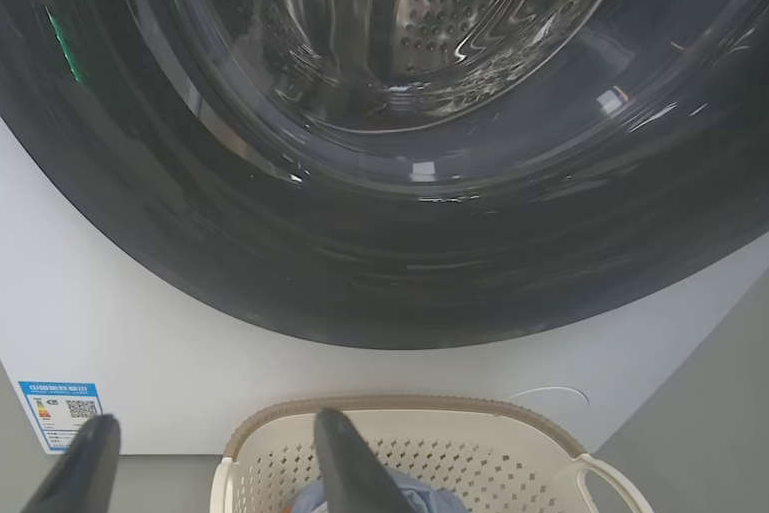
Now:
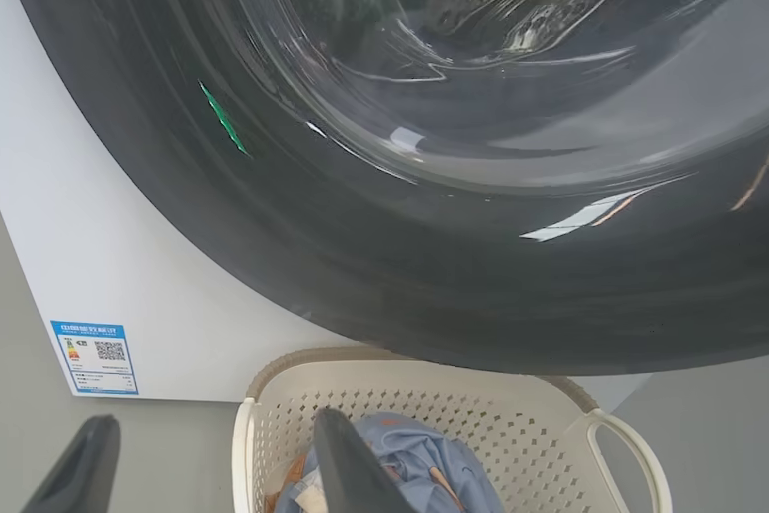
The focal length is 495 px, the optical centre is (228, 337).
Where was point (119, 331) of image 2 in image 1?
[91, 389]
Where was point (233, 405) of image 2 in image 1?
[212, 459]
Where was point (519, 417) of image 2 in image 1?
[506, 461]
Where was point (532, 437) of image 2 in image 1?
[521, 482]
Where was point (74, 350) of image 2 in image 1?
[44, 409]
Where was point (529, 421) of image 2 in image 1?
[516, 466]
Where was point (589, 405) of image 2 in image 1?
[576, 450]
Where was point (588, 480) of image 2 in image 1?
out of view
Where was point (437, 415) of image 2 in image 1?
[423, 462]
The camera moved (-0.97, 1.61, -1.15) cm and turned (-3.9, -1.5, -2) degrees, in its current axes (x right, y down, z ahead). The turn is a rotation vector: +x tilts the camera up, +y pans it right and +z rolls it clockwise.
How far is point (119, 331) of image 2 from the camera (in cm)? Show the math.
Match in image 1: (91, 389)
Lens distortion: small
With the camera's turn undone = (91, 389) rotated by (3.9, 1.5, 2) degrees = (104, 350)
Shift in y = 350 − 331 = 19 px
Pixels from centre = 350 − 337 = 13 px
Depth = (focal length × move down − pixels from centre × move ahead) / shift = (495 × 1.61 − 13 × (-1.15)) / 19 = (796.95 − (-14.95)) / 19 = 811.9 / 19 = 42.7 cm
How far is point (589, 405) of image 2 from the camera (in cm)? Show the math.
Match in image 1: (576, 450)
Lens distortion: small
With the camera's turn undone = (576, 450) rotated by (3.9, 1.5, 2) degrees = (587, 429)
Shift in y = 429 − 405 = 24 px
Pixels from centre = 429 − 337 = 92 px
Depth = (focal length × move down − pixels from centre × move ahead) / shift = (495 × 1.61 − 92 × (-1.15)) / 24 = (796.95 − (-105.8)) / 24 = 902.75 / 24 = 37.6 cm
